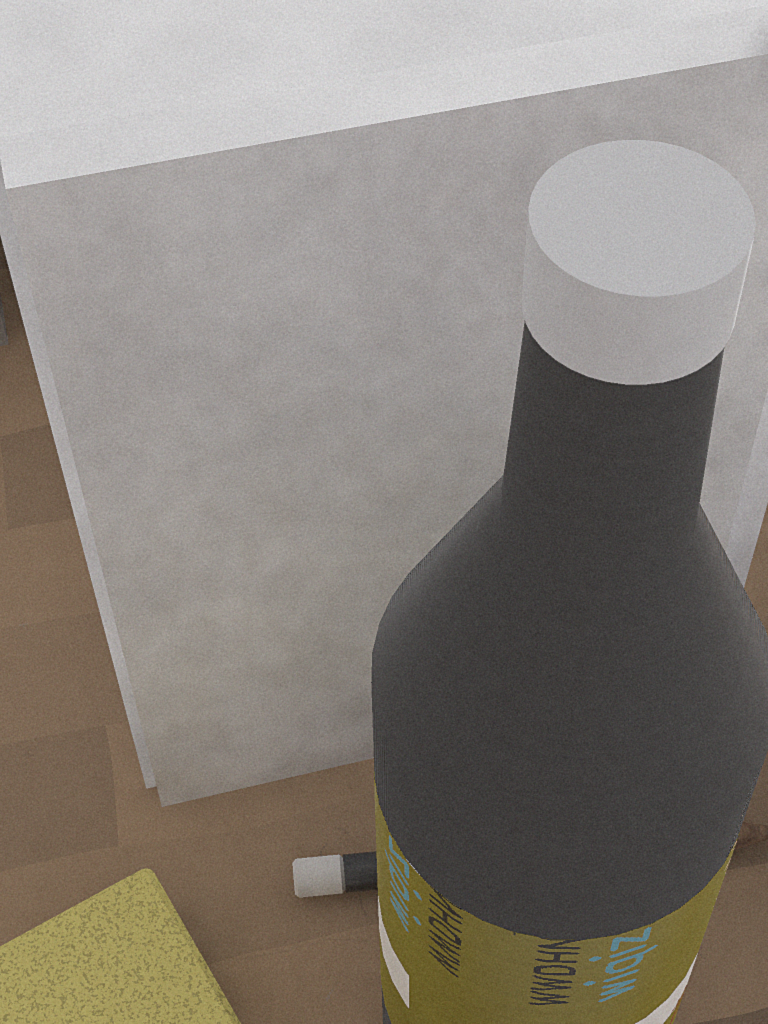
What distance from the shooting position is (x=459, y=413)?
0.395 metres

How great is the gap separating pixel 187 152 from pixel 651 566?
4.73 inches

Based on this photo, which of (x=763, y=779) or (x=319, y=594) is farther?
(x=763, y=779)

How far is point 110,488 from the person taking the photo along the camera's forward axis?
385mm

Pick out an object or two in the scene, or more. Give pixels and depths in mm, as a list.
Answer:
- bottle (579, 635): 271 mm

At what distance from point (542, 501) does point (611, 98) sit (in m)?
0.110

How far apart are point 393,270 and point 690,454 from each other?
12.0cm

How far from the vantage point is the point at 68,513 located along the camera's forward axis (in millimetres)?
573

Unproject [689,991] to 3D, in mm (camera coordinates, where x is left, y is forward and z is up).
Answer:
(-85, 471, -133)

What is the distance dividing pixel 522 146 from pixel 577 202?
11.2cm

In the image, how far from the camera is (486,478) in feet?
1.370

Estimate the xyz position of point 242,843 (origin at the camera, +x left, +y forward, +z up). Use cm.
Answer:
(4.2, 49.9, -9.8)

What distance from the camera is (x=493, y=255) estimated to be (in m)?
0.356

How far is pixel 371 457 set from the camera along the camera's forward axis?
1.311 feet

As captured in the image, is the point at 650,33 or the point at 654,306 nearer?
the point at 654,306

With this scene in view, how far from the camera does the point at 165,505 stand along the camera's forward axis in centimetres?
39.4

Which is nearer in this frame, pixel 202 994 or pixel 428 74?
pixel 428 74

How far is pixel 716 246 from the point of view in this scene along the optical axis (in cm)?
22.1
